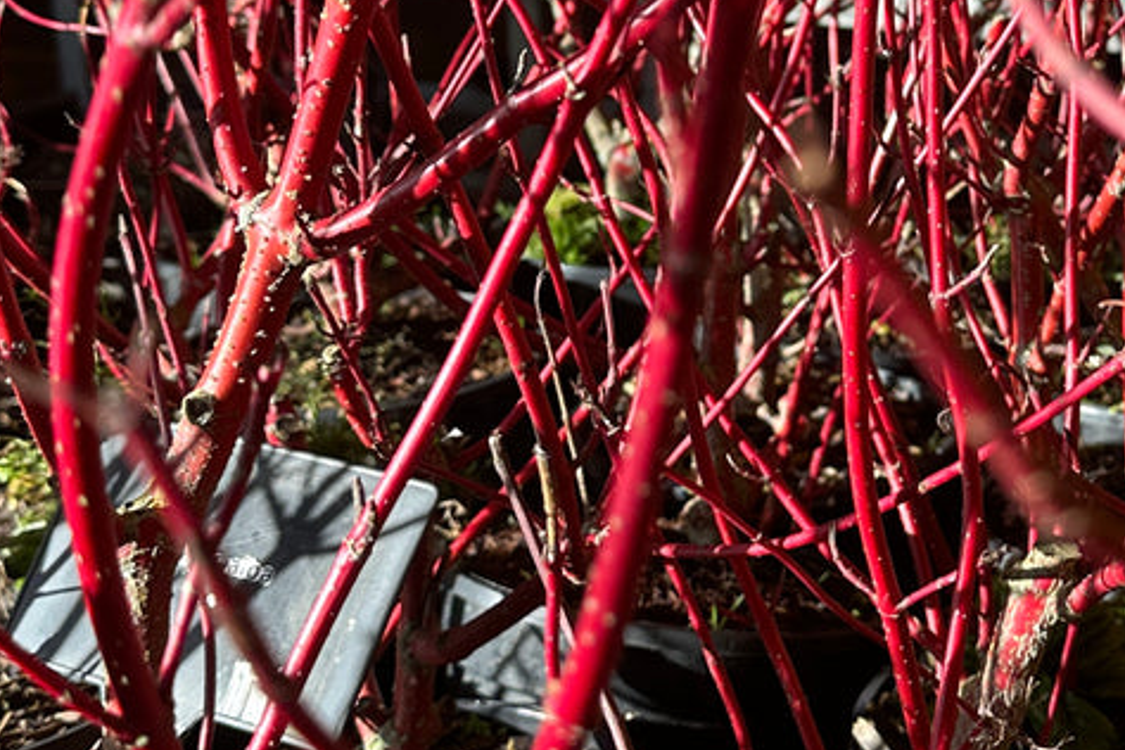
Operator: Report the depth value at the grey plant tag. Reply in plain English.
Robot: I'd say 67.8 cm.
